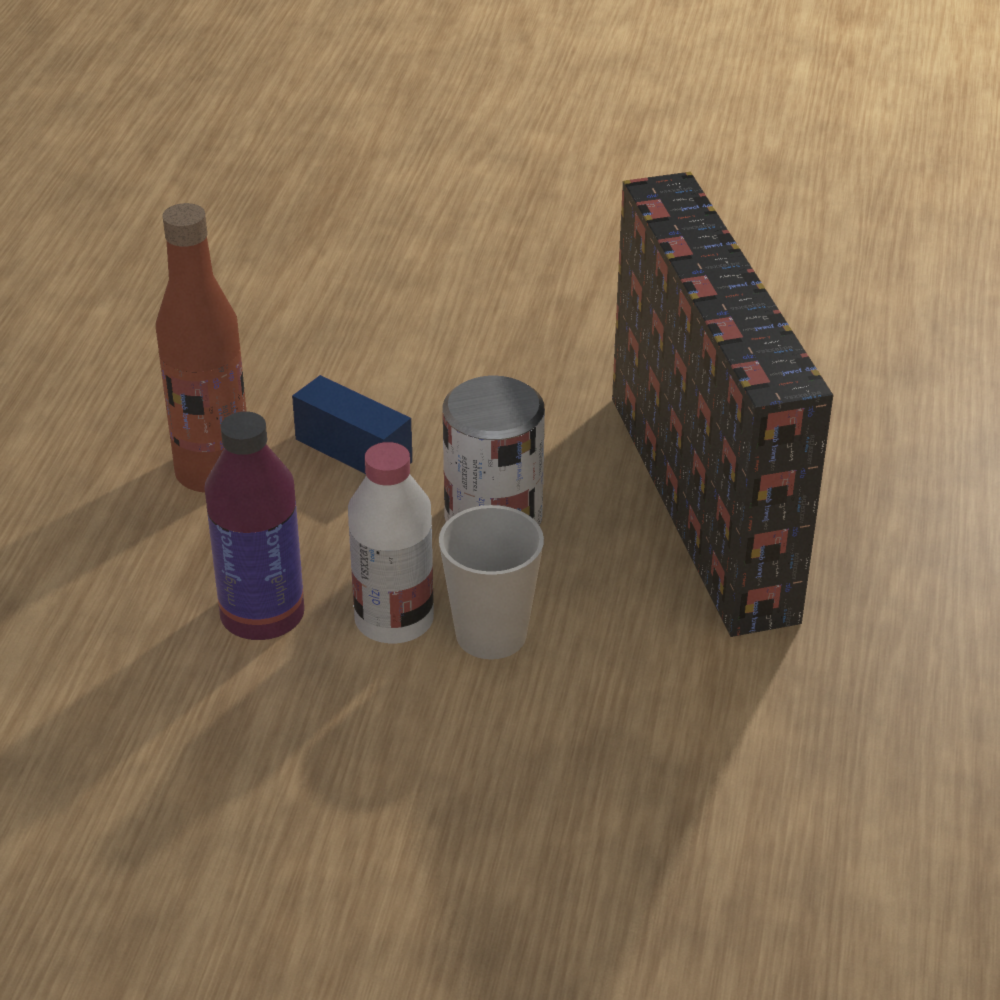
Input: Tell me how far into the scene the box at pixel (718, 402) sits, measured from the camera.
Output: Around 1.36 metres.
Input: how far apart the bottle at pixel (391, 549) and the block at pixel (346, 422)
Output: Around 0.21 metres.
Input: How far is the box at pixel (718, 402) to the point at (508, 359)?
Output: Around 0.35 metres.
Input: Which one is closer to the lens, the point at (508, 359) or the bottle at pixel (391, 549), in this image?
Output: The bottle at pixel (391, 549).
